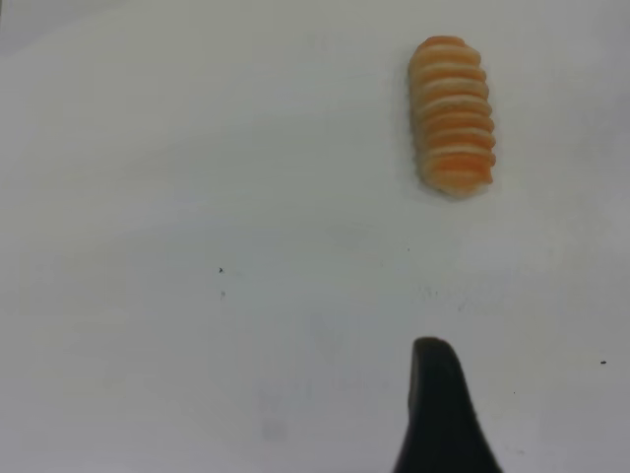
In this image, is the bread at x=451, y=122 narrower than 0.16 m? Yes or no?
yes
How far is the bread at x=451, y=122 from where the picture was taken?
~48.6 cm
